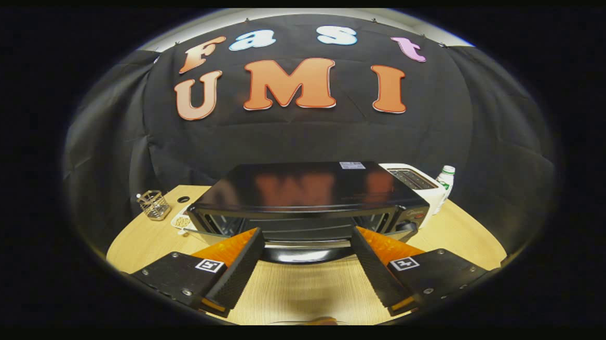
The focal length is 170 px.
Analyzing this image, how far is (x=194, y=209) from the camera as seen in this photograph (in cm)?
20.4

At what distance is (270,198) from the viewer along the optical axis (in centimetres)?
23.8

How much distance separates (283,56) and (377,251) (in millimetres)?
755

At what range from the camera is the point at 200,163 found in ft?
2.482

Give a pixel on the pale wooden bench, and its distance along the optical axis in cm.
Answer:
(304, 292), 22.2 cm

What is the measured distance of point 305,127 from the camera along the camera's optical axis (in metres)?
0.665

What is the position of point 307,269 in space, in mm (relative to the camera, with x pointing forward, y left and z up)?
(277, -6, -221)

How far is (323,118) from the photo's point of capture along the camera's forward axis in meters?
0.648

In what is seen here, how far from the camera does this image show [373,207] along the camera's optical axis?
20.7 cm

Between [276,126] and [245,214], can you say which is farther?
[276,126]

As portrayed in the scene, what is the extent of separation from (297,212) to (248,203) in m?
0.072

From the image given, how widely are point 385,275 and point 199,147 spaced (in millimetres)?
879

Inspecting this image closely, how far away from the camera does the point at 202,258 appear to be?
0.075 m

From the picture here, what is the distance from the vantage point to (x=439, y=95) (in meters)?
0.547

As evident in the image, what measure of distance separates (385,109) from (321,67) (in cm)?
33.2

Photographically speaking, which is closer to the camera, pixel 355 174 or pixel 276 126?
pixel 355 174

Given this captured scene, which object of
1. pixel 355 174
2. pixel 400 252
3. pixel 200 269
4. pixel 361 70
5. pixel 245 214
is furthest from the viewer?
pixel 361 70

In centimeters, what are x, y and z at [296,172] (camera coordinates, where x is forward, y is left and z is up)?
(32.3, 1.2, -0.6)
